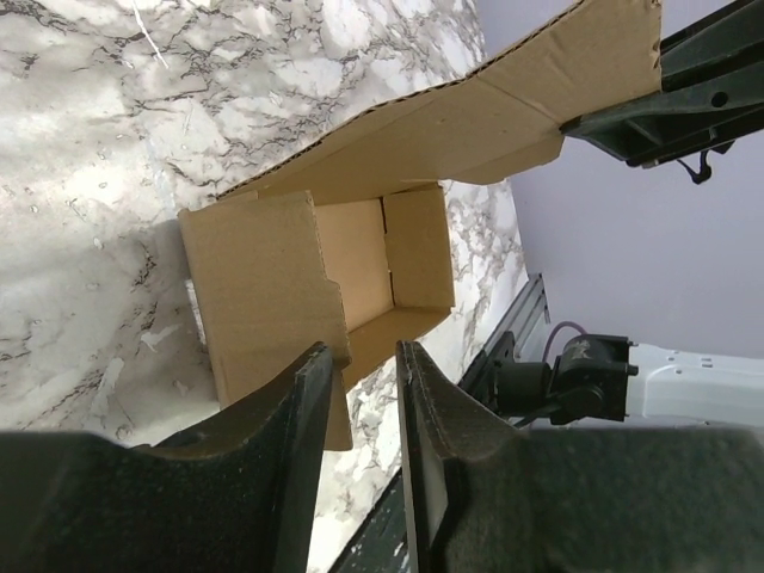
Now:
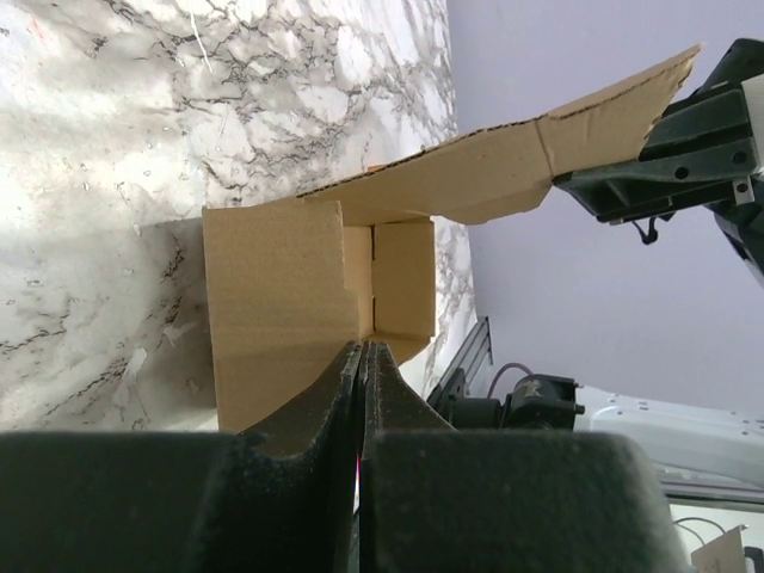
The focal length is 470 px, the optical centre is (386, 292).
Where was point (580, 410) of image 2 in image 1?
[633, 371]
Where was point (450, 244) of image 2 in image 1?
[488, 202]
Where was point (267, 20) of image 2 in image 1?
[231, 0]
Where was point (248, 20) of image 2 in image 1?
[207, 4]
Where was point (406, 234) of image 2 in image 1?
[415, 203]
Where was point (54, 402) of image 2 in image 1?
[26, 420]
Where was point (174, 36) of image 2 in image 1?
[118, 38]
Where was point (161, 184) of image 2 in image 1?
[121, 194]
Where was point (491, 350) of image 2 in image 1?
[547, 308]
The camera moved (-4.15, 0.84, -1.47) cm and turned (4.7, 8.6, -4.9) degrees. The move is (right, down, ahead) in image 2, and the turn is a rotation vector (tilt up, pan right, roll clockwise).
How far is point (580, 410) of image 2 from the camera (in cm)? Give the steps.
Same point in image 1: (633, 371)
Lens distortion: small
Corrected for the turn = (633, 371) rotated by (-4.7, -8.6, 4.9) degrees = (544, 422)
Parallax in x = 544 - 580 = -36 px
Pixels from centre = 544 - 386 = 158 px
Depth = (focal length * move right - pixels from centre * move ahead) / parallax = (470 * (-4.15) - 158 * (-1.47)) / (-36) = (-1950.5 - (-232.26)) / (-36) = -1718.24 / (-36) = 47.7 cm
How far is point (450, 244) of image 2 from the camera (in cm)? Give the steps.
Same point in image 1: (488, 202)
Lens distortion: small
Corrected for the turn = (488, 202) rotated by (-4.7, -8.6, 4.9) degrees = (421, 249)
Parallax in x = 421 - 450 = -29 px
Pixels from centre = 421 - 386 = 35 px
Depth = (focal length * move right - pixels from centre * move ahead) / parallax = (470 * (-4.15) - 35 * (-1.47)) / (-29) = (-1950.5 - (-51.45)) / (-29) = -1899.05 / (-29) = 65.5 cm
